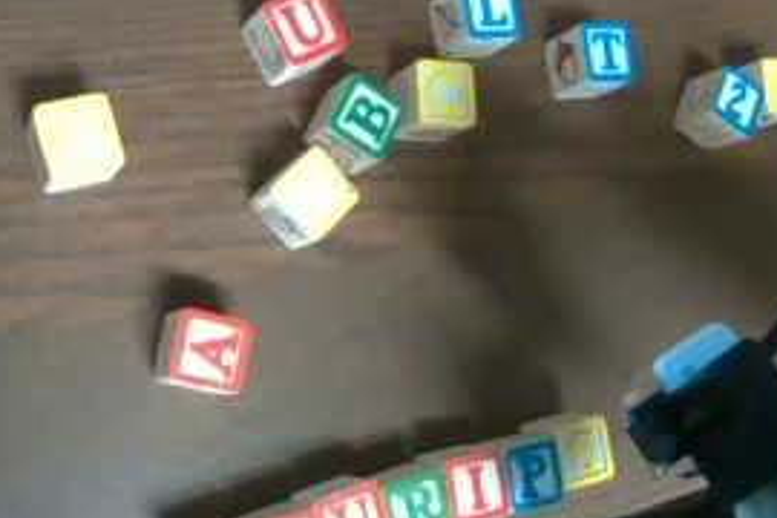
Is the yellow cube near <73, 139> narrow enough for fingers limited to a 0.02 metres opening? (yes/no)
No

Left or right: which way does the blue-faced cube near <476, 21> travel to reach the yellow cube near <73, 139> in this shot?
Left

Toward the yellow cube near <73, 139>, does the blue-faced cube near <476, 21> need to move up or down in the image?
Down

